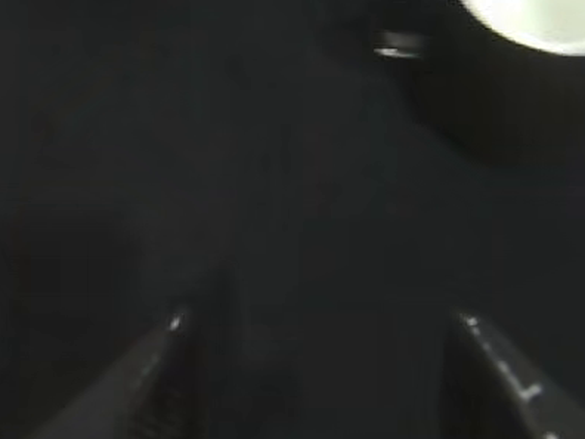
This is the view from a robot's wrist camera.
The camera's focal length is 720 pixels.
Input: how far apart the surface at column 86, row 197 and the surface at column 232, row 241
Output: 73 millimeters
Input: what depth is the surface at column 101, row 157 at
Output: 351 millimeters
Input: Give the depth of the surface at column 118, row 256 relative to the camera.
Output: 332 millimeters
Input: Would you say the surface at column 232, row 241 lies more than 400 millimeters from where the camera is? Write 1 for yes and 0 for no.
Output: 0
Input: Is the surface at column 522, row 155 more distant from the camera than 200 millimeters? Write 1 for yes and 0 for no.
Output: 1
